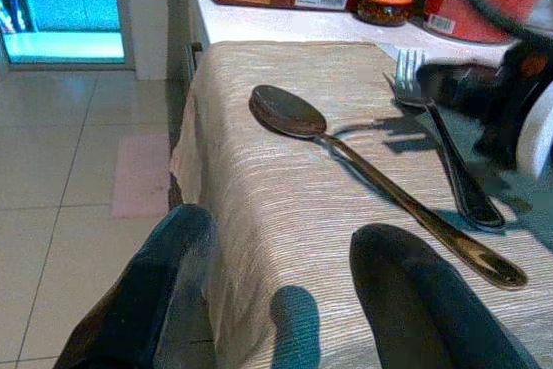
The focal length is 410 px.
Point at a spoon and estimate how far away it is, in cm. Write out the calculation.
Position in the image: (365, 168)
Opposite edges: (252, 91), (527, 281)
Span in the image = sqrt((527 - 252)^2 + (281 - 91)^2) = 334 px
Actual span ≈ 19.9 cm
Depth = focal length * actual span / span in the image = 410 * 19.9 / 334 = 24.4 cm
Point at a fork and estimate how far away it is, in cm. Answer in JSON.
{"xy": [452, 164], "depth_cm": 24.3}
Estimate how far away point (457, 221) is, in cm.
20.7
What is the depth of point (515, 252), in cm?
19.2
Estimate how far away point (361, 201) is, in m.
0.214
